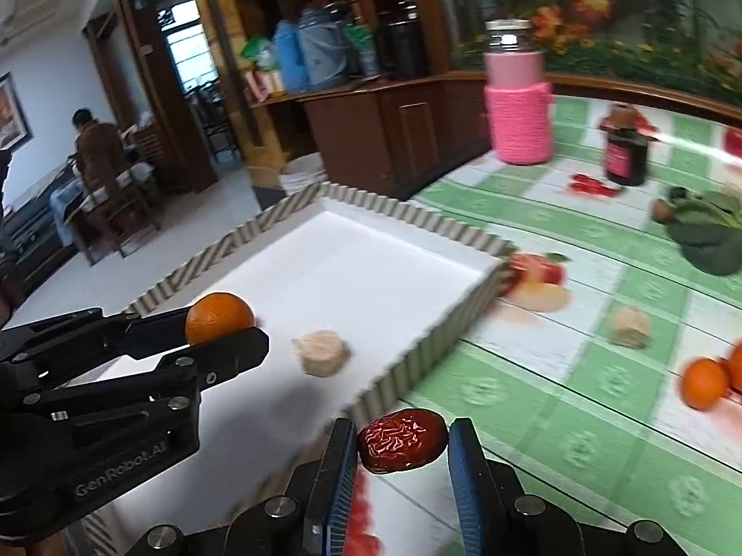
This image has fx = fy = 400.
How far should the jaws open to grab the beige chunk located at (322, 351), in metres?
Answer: The beige chunk located at (322, 351): about 0.031 metres.
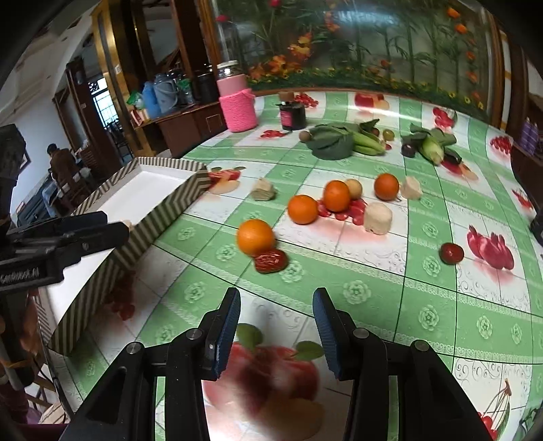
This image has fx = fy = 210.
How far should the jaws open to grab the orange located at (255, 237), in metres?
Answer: The orange located at (255, 237): about 0.032 metres.
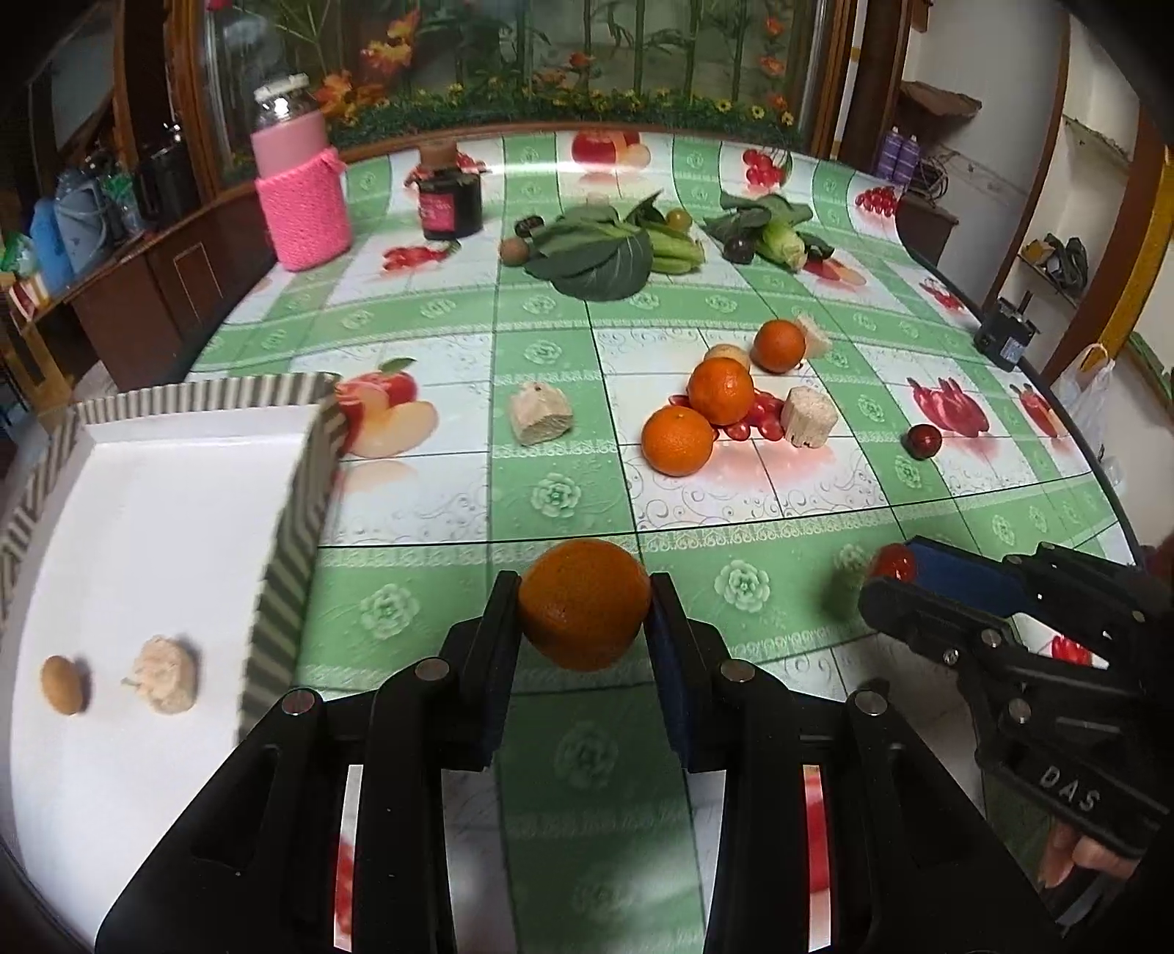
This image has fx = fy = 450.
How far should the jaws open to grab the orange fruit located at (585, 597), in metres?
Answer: The orange fruit located at (585, 597): about 0.030 metres.
